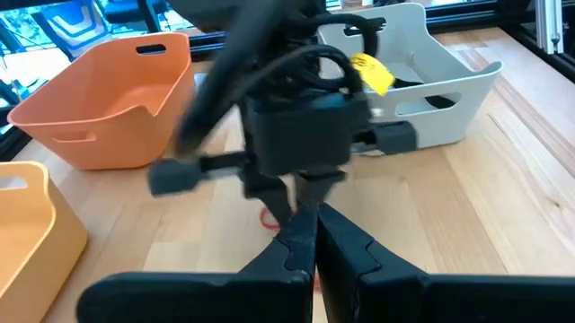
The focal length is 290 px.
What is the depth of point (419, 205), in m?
0.25
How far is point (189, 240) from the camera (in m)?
0.25
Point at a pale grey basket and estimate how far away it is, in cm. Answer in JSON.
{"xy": [416, 57], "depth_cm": 37.3}
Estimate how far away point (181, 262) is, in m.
0.24
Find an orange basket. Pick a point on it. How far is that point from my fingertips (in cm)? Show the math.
Where the fingertips would meet: pixel (317, 215), depth ~ 11.0 cm
Orange basket: pixel (117, 73), depth ~ 42.7 cm
Ahead = object depth - fingertip depth = 42.7 - 11.0 = 31.7 cm
Right of the fingertips ~ -26.6 cm
Down from the fingertips ~ -15.4 cm
Distance = sqrt(ahead**2 + right**2 + down**2) = sqrt(31.7**2 + (-26.6)**2 + (-15.4)**2) = 44.2 cm
